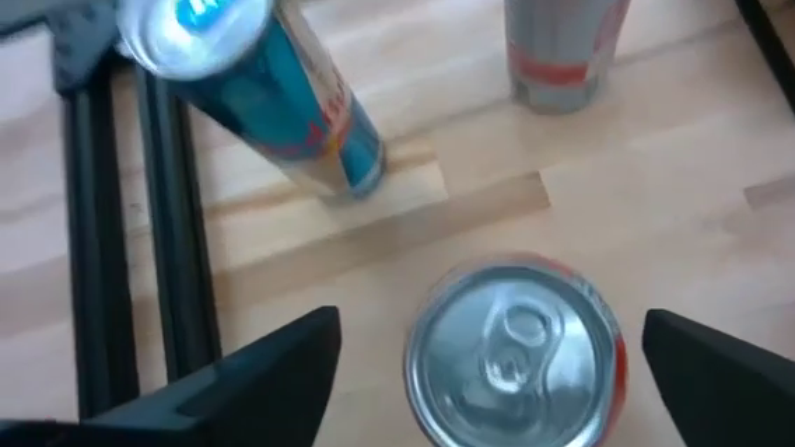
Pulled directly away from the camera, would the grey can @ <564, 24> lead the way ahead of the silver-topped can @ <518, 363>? yes
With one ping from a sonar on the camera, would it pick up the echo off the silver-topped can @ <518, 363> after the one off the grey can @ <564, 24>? no
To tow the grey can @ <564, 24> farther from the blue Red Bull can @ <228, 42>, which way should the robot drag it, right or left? right
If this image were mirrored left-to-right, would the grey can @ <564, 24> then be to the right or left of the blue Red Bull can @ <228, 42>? left
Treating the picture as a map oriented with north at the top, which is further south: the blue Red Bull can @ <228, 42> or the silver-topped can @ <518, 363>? the silver-topped can
